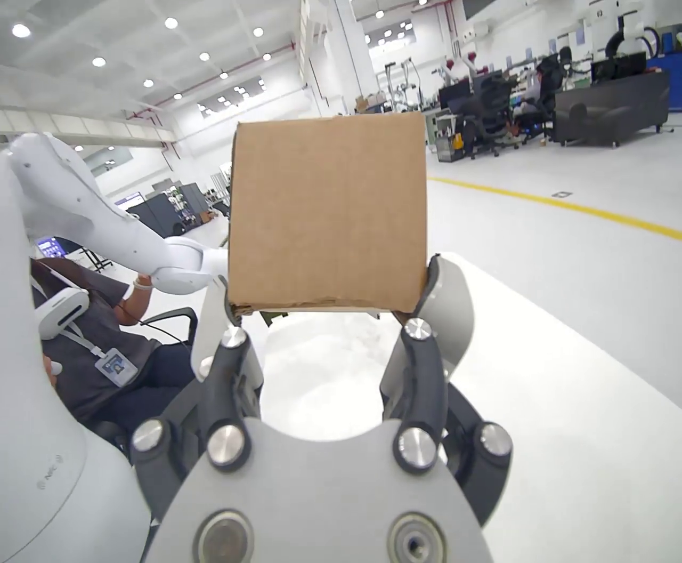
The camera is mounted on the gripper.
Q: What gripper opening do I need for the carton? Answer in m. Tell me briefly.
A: Edge to edge, the carton spans 0.079 m.
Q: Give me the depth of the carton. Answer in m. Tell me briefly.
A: Seen from the camera, the carton lies at a depth of 0.102 m.
